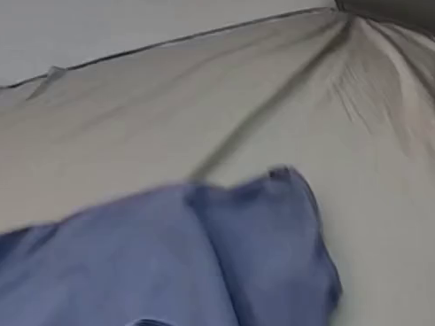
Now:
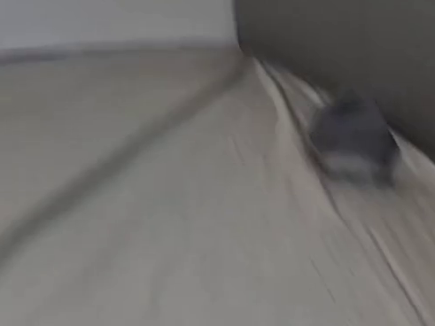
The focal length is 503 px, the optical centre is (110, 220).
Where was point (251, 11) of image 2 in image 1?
out of view
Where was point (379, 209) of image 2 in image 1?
out of view
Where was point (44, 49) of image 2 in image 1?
[135, 45]
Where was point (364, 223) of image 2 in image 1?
out of view
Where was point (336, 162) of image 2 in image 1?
out of view
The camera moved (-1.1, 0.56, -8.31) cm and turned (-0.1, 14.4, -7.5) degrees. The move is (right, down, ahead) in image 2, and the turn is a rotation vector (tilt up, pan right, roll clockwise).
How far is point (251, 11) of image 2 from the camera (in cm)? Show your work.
In image 1: out of view, so can't triangulate
Depth by eye ≈ 121.0 cm
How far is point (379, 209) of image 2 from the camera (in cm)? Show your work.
In image 1: out of view, so can't triangulate
Depth by eye ≈ 51.3 cm
